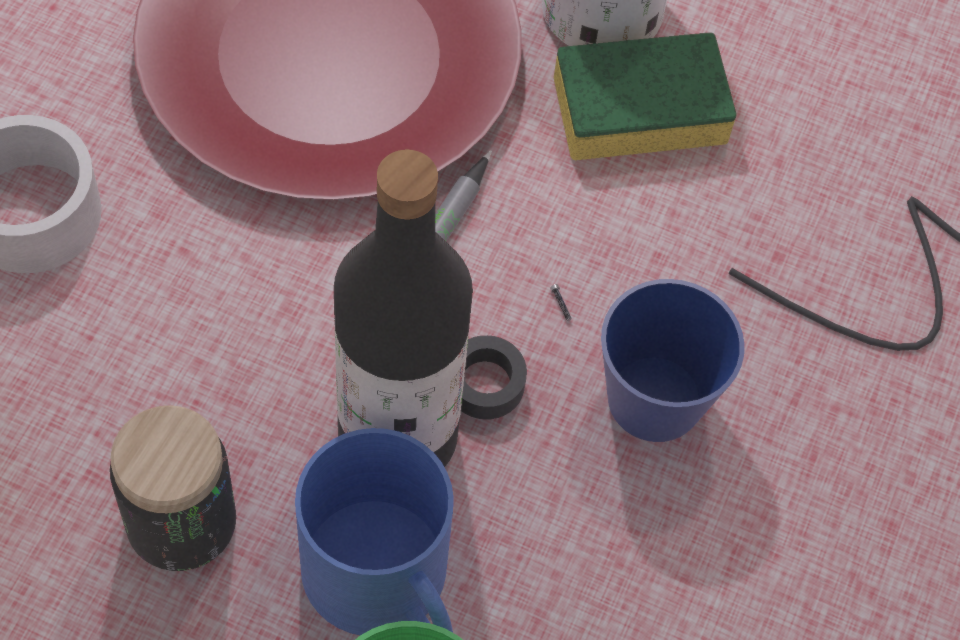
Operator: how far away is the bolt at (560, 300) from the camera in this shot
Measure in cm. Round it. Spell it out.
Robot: one hundred twenty-two centimetres
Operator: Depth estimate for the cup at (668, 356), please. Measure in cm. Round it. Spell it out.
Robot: one hundred twenty-one centimetres
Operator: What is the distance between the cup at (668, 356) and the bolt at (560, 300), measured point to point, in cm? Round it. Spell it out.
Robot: eight centimetres
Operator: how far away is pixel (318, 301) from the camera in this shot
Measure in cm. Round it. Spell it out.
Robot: one hundred twenty-two centimetres
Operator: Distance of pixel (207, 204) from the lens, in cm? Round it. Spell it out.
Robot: one hundred twenty-five centimetres
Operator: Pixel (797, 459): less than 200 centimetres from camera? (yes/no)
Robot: yes
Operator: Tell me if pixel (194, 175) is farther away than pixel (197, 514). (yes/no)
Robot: yes
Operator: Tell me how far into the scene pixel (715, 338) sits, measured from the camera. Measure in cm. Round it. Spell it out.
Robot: one hundred sixteen centimetres
